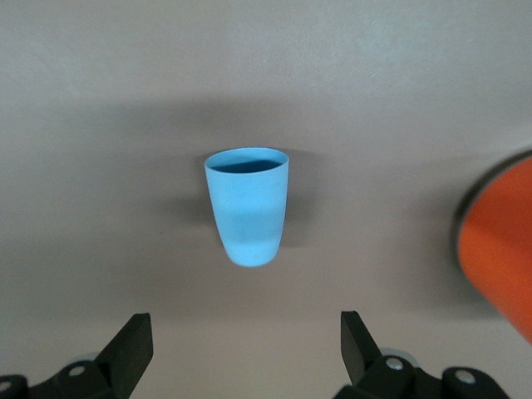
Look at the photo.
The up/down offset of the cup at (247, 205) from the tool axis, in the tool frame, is 42 millimeters up.
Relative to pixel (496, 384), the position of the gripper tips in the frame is higher.
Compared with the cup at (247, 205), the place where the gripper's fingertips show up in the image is lower.
